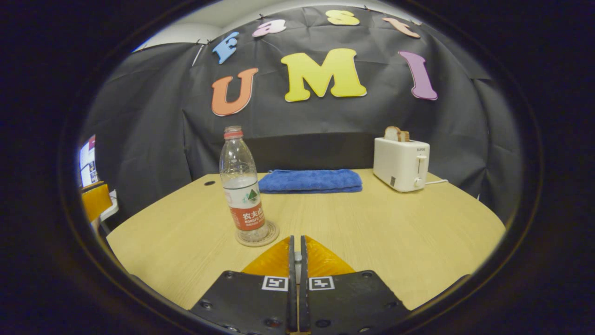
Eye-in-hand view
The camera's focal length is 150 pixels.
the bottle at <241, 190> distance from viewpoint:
0.230 metres
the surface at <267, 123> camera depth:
0.715 metres
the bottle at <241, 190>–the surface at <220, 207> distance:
0.238 metres
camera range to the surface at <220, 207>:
0.411 metres
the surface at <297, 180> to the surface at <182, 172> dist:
0.803 metres
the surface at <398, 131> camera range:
0.413 metres
